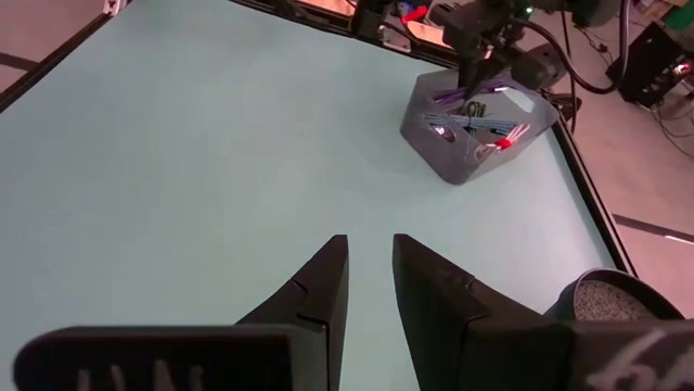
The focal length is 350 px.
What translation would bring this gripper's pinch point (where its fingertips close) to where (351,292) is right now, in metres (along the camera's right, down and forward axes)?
(-0.003, 0.076, 0.223)

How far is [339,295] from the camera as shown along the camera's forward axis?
7.2 cm

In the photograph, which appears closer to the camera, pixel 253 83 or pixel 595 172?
pixel 253 83

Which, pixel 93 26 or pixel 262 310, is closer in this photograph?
pixel 262 310

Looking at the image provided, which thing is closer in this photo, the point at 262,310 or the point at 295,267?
the point at 262,310

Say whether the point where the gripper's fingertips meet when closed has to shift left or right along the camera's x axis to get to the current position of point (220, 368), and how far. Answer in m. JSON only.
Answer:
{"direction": "left", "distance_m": 0.023}

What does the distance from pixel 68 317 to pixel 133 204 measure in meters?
0.11

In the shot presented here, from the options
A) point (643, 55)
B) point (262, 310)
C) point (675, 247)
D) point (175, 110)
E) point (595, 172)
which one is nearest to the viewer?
point (262, 310)

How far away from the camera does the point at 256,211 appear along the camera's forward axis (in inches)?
14.19

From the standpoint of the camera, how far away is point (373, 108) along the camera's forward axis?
0.52 m

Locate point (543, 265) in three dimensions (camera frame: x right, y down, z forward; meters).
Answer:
(0.237, 0.087, 0.416)

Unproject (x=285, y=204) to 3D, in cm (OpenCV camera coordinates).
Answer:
(-6.2, 1.4, 37.4)

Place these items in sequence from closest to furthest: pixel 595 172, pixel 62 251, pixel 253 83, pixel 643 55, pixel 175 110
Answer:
pixel 62 251 → pixel 175 110 → pixel 253 83 → pixel 595 172 → pixel 643 55

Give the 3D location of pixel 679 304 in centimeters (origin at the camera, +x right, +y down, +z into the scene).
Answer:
(148.3, 49.9, 154.4)

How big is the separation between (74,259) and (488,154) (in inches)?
17.06

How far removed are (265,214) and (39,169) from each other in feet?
0.69

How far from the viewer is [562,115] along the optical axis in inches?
24.53

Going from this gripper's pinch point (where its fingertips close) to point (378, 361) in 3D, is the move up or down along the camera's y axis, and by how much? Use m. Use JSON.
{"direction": "down", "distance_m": 0.126}

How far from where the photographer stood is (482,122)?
0.51m

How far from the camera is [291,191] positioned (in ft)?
1.27

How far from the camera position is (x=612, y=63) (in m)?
3.06

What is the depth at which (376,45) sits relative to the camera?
0.62m

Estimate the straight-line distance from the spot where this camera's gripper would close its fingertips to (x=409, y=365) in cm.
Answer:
23.9

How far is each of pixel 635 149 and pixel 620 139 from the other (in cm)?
10.9

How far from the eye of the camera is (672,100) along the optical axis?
299.3 centimetres

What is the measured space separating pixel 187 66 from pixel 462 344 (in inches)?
19.72

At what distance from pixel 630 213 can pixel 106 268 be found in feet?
7.72
